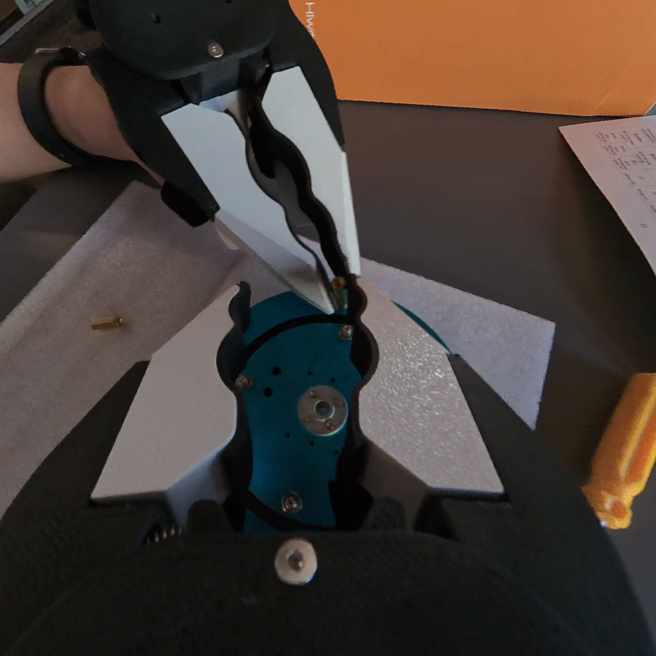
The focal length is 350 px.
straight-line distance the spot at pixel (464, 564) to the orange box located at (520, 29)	11.2 in
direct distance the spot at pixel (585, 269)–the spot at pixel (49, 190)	14.1 in
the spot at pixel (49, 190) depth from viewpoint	9.7 in
